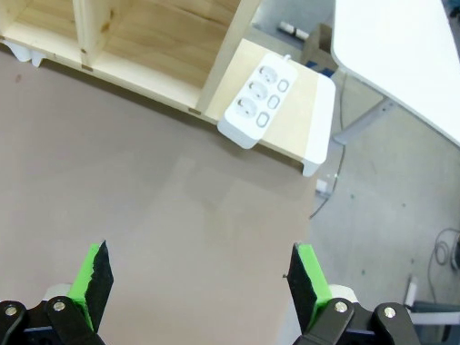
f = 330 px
<question>gripper aperture needed for the white power strip @ <247, 116>?</question>
<answer>7 centimeters</answer>
<question>Depth reading at the white power strip @ <247, 116>?</question>
<answer>50 centimeters</answer>
